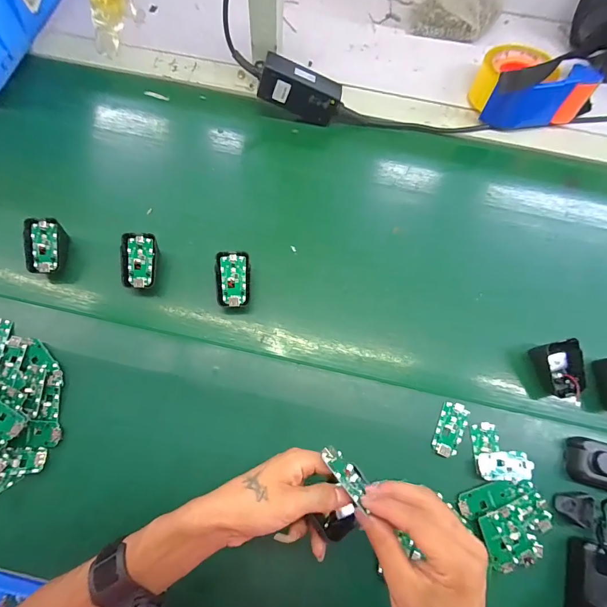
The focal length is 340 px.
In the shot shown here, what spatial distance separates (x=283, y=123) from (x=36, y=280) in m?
0.42

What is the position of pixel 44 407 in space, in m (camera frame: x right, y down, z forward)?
(-0.309, 0.126, 0.379)

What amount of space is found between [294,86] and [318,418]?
1.501 feet

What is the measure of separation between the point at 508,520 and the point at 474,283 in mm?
339

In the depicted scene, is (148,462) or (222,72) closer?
(148,462)

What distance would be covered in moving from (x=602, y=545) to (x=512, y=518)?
9.2 centimetres

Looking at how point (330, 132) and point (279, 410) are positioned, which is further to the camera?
point (330, 132)

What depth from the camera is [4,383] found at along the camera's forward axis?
1.222ft

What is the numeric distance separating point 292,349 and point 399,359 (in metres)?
0.14

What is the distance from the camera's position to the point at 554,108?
560 millimetres

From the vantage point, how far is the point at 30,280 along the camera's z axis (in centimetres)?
44.4

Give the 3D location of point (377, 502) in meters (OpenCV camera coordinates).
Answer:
(0.058, 0.159, 0.259)

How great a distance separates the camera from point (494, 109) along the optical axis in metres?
0.57

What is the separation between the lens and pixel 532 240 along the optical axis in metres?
0.53

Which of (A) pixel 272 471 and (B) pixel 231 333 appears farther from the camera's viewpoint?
(B) pixel 231 333

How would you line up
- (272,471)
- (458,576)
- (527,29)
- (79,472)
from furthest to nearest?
1. (527,29)
2. (79,472)
3. (272,471)
4. (458,576)

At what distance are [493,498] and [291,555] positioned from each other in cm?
23.9

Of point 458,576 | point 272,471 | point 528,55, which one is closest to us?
point 458,576

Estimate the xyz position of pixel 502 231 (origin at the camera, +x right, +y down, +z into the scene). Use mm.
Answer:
(290, -98, 542)

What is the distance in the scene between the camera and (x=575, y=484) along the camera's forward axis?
405 mm

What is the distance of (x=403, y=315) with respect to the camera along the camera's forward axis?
2.000ft

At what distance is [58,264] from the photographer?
45.2cm

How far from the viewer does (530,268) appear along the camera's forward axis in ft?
1.78
